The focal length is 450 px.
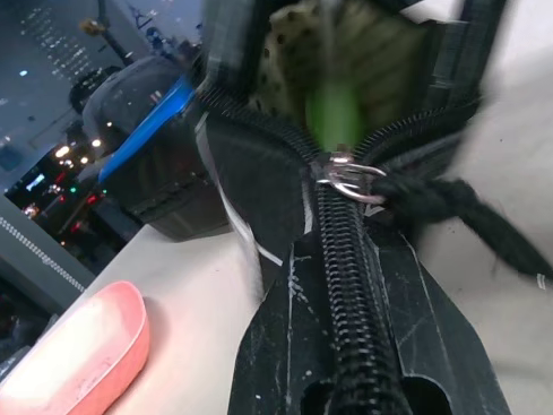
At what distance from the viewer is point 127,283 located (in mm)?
386

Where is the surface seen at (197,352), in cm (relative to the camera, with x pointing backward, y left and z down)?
(-30.0, 5.3, 9.8)

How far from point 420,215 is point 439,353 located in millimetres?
33

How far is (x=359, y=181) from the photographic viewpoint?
0.283 feet

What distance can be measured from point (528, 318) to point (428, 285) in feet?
0.410

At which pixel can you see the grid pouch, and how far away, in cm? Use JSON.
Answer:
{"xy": [386, 58], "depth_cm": 13.0}

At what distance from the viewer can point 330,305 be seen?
0.217ft

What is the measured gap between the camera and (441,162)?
0.097 metres

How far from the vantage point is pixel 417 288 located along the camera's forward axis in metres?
0.069

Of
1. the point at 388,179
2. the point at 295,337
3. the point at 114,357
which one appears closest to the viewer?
the point at 295,337

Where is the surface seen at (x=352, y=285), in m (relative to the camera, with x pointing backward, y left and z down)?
(-0.066, -0.011, 0.012)

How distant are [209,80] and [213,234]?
1.066 feet

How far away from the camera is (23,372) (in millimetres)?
361

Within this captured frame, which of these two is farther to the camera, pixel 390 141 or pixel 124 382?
pixel 124 382

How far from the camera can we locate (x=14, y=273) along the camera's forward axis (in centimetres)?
78.6

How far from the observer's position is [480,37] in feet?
0.327

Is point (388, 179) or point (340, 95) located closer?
point (388, 179)
